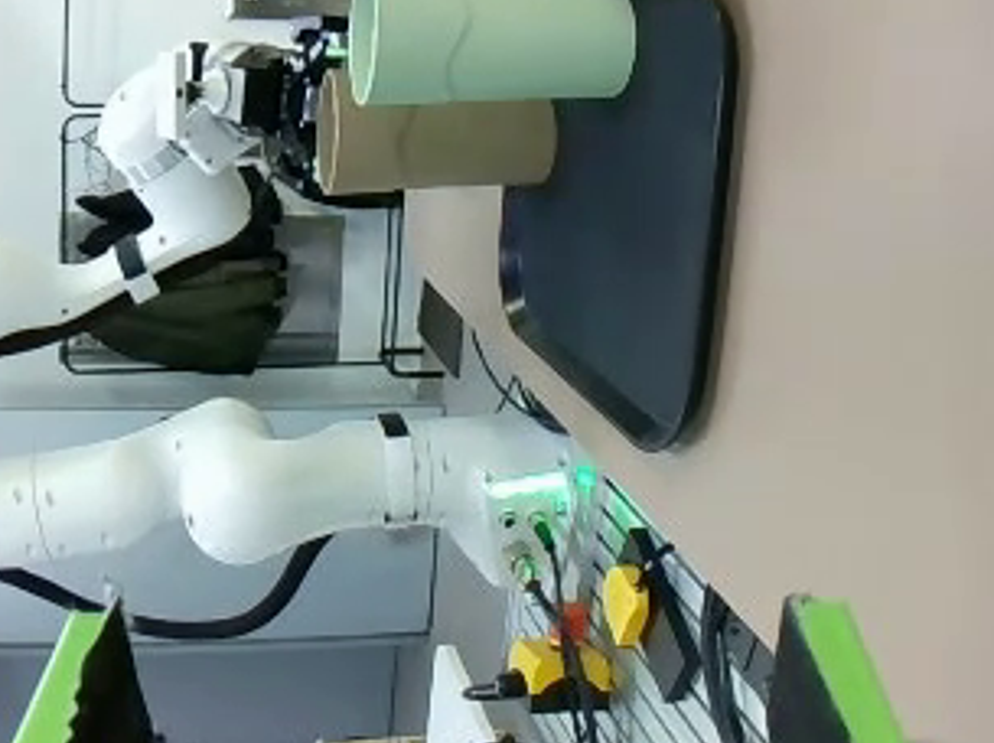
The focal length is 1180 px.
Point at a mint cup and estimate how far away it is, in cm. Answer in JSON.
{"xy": [438, 37], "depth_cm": 63.3}
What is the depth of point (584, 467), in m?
1.131
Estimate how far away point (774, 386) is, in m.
0.527
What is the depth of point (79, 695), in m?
0.113
